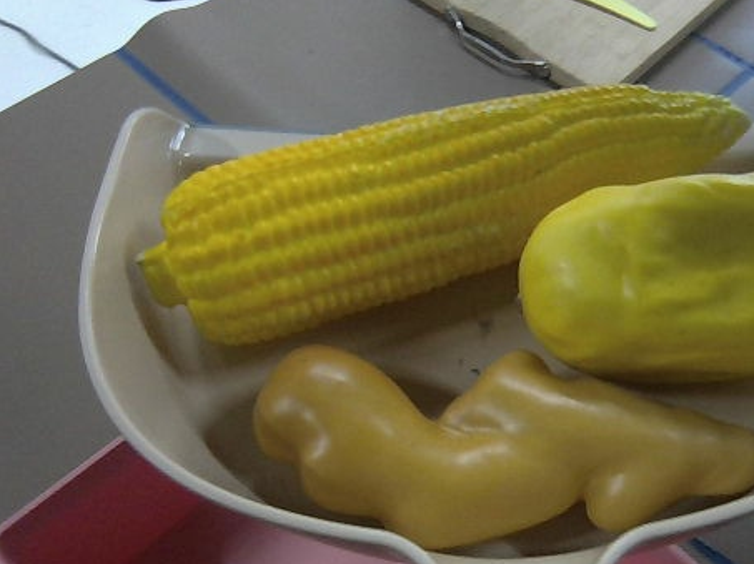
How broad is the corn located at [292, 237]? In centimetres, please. Something like 4.5 cm.
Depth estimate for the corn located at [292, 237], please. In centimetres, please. Close to 19.7 cm.
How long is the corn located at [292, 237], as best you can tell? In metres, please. It comes to about 0.174 m.
